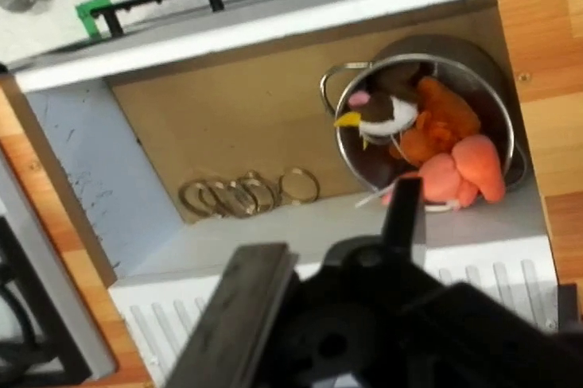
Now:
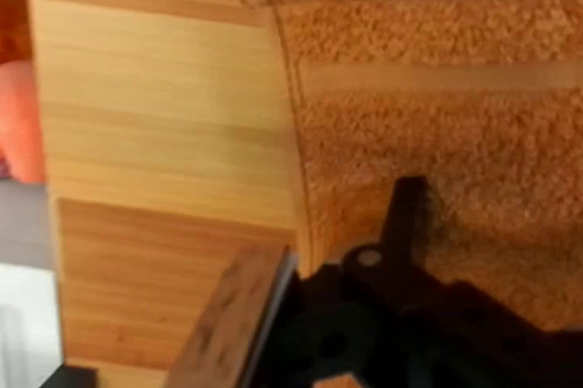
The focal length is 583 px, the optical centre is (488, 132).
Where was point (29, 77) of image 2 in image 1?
[483, 145]
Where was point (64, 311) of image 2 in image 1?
[555, 254]
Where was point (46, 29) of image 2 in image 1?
[527, 115]
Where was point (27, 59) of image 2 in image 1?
[468, 137]
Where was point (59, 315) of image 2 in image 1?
[552, 258]
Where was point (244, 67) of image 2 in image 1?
out of view
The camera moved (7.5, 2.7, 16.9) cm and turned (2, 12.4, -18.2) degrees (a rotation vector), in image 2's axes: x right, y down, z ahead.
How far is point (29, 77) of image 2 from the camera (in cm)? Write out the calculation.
Same point in image 1: (483, 145)
Lens distortion: small
Without the rotation = (483, 145) rotated by (-2, -12.4, 18.2) degrees = (349, 143)
Parallax in x = 349 - 29 = 320 px
Pixels from centre = 349 - 488 = -139 px
Depth = (focal length * move right - pixels from centre * move ahead) / parallax = (583 * 7.5 - (-139) * 16.9) / 320 = (4372.5 - (-2349.1)) / 320 = 6721.6 / 320 = 21.0 cm
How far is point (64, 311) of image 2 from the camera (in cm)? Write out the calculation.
Same point in image 1: (555, 254)
Lens distortion: small
Without the rotation = (555, 254) rotated by (-2, -12.4, 18.2) degrees = (385, 271)
Parallax in x = 385 - 64 = 321 px
Pixels from centre = 385 - 488 = -103 px
Depth = (focal length * move right - pixels from centre * move ahead) / parallax = (583 * 7.5 - (-103) * 16.9) / 321 = (4372.5 - (-1740.7)) / 321 = 6113.2 / 321 = 19.0 cm
